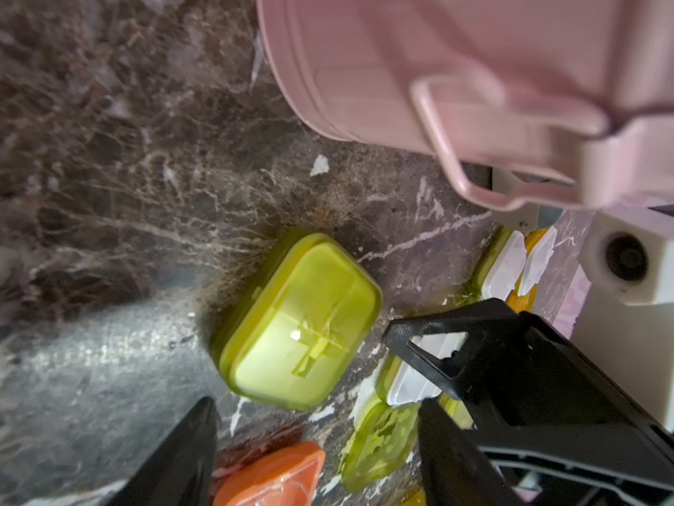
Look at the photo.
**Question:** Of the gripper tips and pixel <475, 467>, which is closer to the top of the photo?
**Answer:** the gripper tips

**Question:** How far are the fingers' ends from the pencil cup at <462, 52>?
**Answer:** ~94 millimeters

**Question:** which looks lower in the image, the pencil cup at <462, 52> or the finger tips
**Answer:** the finger tips

